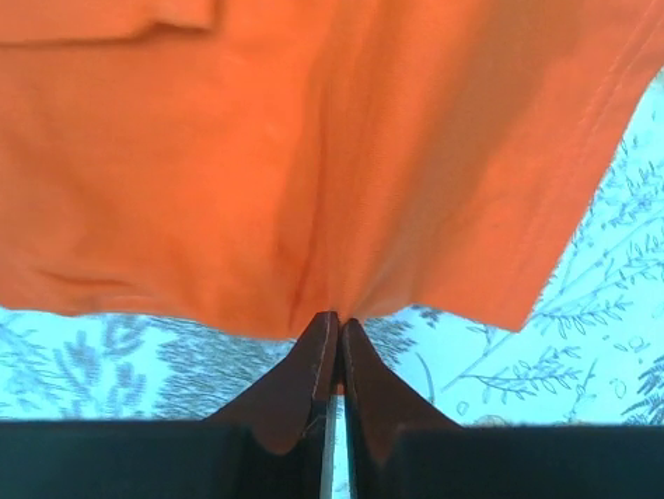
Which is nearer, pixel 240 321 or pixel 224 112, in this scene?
pixel 224 112

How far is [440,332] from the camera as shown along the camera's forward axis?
225 millimetres

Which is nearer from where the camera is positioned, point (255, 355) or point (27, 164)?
point (27, 164)

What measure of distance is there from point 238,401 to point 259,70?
13.2 cm

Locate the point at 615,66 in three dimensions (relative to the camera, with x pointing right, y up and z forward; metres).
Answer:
(0.097, 0.063, 0.187)

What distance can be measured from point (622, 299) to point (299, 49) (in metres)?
0.162

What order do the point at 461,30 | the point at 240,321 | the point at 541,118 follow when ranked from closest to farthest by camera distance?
the point at 461,30
the point at 541,118
the point at 240,321

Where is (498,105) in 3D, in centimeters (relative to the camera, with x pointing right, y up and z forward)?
(5.5, 4.8, 18.2)

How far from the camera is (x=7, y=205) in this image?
19.3 centimetres

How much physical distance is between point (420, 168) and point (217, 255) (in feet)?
0.268

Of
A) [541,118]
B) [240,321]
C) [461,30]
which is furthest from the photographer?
[240,321]

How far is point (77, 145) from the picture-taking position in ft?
0.638

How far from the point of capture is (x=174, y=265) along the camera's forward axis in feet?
0.677

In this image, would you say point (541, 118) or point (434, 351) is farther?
point (434, 351)

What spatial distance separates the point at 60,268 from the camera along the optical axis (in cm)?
20.0

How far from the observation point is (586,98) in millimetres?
189

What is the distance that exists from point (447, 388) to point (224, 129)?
14.0 centimetres

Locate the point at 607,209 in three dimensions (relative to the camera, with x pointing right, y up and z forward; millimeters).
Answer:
(106, 15, 210)

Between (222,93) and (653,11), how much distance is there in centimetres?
14.8

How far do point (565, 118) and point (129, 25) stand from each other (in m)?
0.150

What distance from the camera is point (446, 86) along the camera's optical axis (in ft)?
0.564

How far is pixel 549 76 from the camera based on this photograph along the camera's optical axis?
0.601ft

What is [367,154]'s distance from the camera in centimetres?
17.6
